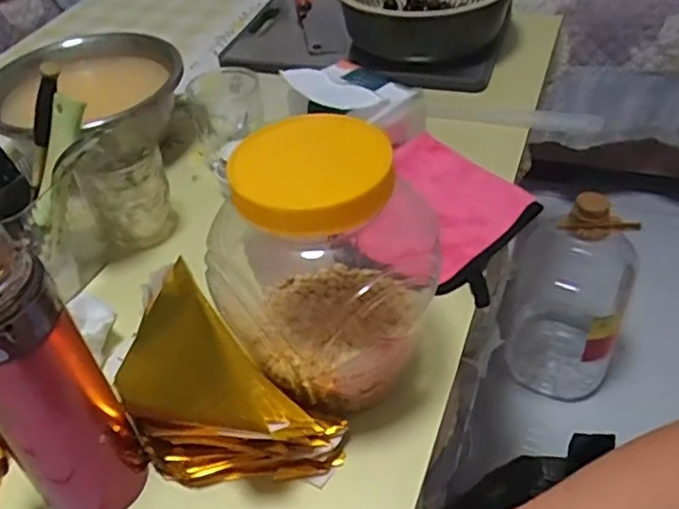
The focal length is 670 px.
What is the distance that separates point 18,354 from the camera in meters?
0.339

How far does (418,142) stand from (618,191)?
2.832 ft

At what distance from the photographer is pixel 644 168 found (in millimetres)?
1310

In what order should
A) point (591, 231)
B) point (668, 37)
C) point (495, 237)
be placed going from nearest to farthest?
1. point (495, 237)
2. point (591, 231)
3. point (668, 37)

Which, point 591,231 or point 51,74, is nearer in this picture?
point 51,74

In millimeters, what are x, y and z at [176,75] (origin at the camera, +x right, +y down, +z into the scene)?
(-178, -195, 720)

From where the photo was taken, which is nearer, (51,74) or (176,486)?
(176,486)

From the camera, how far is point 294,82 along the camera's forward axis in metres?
0.668

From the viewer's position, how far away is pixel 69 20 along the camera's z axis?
99.3 cm

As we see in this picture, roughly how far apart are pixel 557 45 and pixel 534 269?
331 millimetres

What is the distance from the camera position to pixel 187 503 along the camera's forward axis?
17.10 inches

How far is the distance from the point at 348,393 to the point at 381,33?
489 mm

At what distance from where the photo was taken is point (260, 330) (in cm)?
46.0

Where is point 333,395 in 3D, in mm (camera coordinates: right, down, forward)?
(-4, 95, 448)

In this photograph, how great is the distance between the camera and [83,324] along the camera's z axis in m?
0.523

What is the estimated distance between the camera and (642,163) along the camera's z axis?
1296 millimetres

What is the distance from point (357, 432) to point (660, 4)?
96.5 centimetres

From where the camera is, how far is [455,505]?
2.686 ft

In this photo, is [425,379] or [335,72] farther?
[335,72]

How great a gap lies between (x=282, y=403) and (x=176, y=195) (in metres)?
0.361

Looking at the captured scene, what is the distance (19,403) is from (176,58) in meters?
0.477

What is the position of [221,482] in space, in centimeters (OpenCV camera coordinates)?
(-7.8, 15.1, 43.8)

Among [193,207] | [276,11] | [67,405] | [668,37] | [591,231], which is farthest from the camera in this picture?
[668,37]
